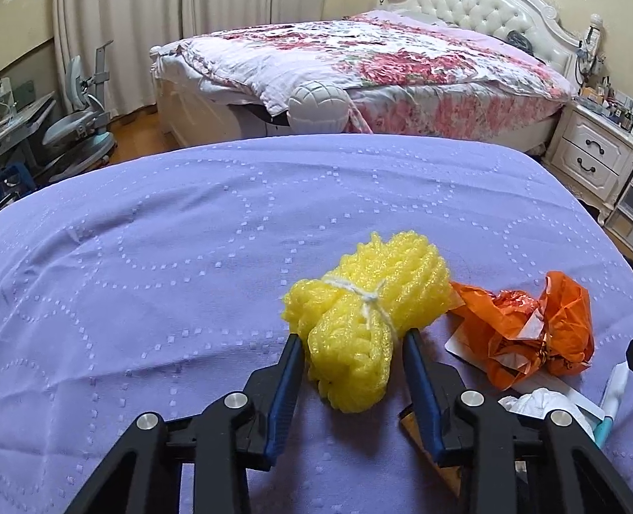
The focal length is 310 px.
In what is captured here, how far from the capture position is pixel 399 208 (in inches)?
8.15

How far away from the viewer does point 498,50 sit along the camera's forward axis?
117.2cm

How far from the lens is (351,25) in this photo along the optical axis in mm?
1487

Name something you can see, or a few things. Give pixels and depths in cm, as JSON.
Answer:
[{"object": "flowered bed", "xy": [374, 66], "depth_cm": 51.2}, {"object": "orange plastic bag", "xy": [529, 330], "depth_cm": 9.4}, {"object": "purple cloth", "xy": [149, 250], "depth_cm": 18.1}]

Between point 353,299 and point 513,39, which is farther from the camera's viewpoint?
point 513,39

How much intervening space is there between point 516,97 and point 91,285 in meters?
1.17

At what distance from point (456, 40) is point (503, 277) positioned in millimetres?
1800

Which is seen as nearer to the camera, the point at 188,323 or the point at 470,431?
the point at 470,431

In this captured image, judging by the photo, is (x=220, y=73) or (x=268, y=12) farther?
(x=268, y=12)

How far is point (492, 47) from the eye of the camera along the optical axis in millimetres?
1204

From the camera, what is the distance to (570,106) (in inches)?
41.97

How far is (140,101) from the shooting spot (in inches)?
80.66

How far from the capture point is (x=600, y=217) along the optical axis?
117.6 cm

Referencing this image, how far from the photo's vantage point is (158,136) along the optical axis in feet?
6.00

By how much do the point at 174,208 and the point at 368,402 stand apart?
191mm

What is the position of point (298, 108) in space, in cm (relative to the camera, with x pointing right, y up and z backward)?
(-3.0, 21.0, -39.8)

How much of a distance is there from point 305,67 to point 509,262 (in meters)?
0.47

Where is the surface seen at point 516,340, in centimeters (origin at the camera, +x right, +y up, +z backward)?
(7.4, -3.1, -9.4)
